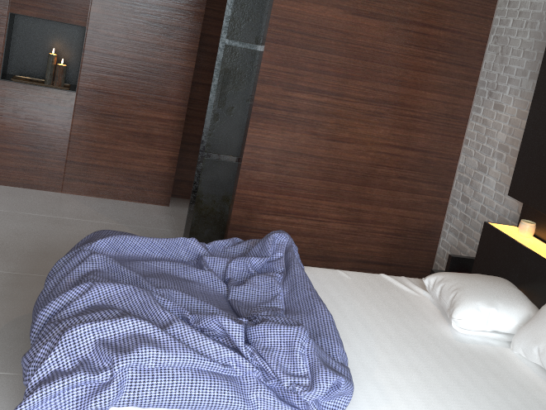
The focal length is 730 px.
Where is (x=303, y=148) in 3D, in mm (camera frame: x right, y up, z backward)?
(200, 370, -4751)

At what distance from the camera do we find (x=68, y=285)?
2.83 metres

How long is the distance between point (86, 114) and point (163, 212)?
3.16 ft

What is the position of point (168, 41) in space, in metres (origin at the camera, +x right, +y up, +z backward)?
(-0.81, 1.26, -5.55)

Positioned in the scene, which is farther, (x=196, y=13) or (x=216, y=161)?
(x=196, y=13)

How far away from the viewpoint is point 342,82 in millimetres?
4681

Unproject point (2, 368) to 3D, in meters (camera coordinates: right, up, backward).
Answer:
(-1.13, -0.68, -3.15)

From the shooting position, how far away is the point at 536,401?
9.26ft

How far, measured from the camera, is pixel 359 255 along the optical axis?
5.07 meters

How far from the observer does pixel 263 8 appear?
14.8 ft

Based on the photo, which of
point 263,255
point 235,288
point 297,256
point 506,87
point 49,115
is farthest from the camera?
point 49,115

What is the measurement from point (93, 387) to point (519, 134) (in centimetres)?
312

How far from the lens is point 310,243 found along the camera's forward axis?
16.3 feet

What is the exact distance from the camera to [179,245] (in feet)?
11.1

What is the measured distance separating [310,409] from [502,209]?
8.28 feet

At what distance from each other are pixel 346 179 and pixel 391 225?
0.48 meters

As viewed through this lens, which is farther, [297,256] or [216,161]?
[216,161]

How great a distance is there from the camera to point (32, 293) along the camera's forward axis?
3902mm

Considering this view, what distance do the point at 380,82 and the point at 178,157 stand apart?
1880mm

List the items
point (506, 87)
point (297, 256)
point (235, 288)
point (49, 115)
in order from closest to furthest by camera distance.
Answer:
point (235, 288)
point (297, 256)
point (506, 87)
point (49, 115)

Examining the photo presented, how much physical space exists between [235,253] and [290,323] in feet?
3.26

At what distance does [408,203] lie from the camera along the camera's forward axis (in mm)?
5039
